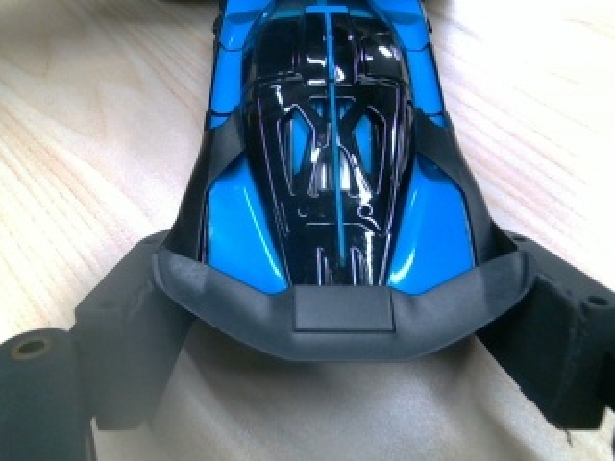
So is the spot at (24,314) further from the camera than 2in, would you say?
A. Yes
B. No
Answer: A.
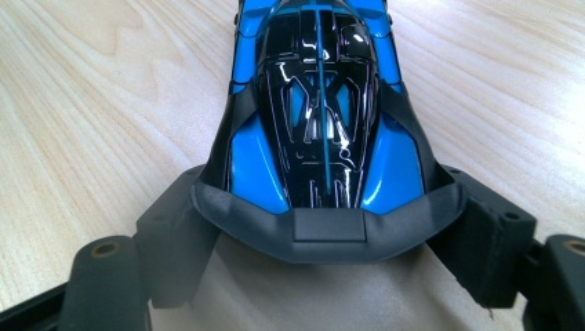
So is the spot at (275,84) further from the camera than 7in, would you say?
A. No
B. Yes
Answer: A.
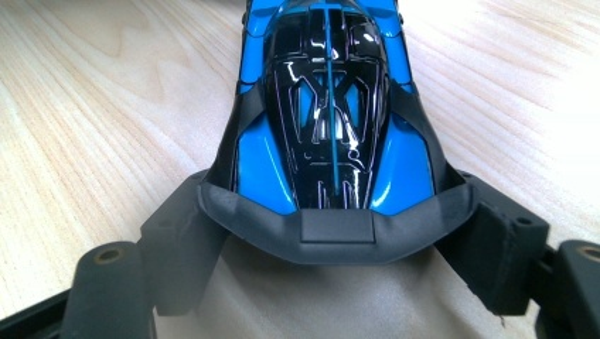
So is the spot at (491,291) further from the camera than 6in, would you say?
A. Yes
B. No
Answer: B.
